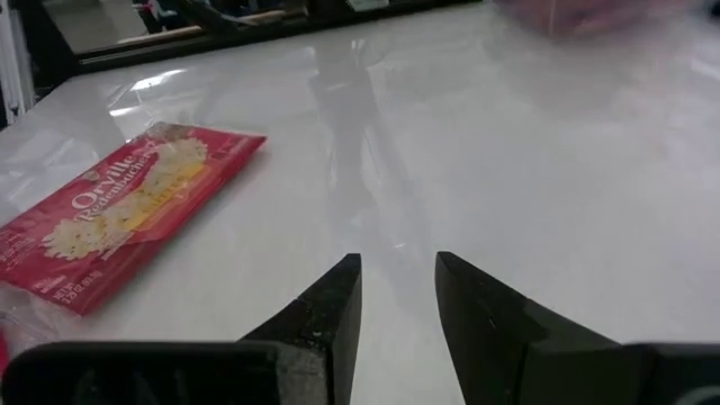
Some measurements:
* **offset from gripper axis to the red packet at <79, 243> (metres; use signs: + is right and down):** (-0.166, 0.034)
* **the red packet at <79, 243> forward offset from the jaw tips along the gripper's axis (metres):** 0.082
